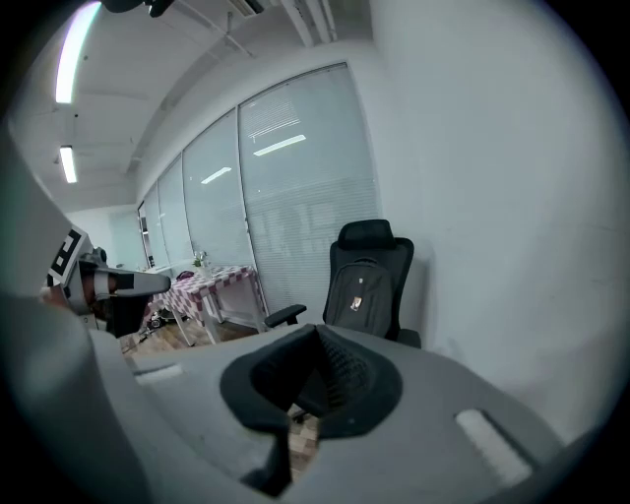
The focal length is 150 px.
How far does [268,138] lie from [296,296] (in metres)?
1.407

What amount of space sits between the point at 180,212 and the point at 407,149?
2.657 m

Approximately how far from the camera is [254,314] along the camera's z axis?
56.75 inches

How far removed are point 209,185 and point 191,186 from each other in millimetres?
419

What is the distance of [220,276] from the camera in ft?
3.730

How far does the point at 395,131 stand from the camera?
2.521 ft

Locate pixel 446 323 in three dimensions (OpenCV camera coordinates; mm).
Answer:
(693, 386, 593)

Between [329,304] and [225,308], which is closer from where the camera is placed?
[329,304]

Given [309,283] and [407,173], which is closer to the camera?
[407,173]

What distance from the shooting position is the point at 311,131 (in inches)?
37.42

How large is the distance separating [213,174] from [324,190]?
1267mm

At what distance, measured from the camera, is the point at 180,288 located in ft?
2.917

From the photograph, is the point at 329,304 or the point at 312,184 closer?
the point at 329,304

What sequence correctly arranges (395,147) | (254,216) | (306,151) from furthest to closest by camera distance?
(254,216) > (306,151) > (395,147)

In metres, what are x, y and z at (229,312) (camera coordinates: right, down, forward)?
(-1.107, 0.794, 1.677)

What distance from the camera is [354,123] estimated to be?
0.850 m

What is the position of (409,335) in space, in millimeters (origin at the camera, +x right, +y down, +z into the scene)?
(350, 318, 463)

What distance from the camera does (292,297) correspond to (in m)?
1.298

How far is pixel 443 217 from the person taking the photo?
627 mm

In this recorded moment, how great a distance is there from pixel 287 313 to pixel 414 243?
2.951 ft

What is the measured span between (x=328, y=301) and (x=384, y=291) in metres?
0.327

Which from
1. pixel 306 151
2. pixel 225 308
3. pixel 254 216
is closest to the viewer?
pixel 306 151

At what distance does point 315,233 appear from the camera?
1110 millimetres
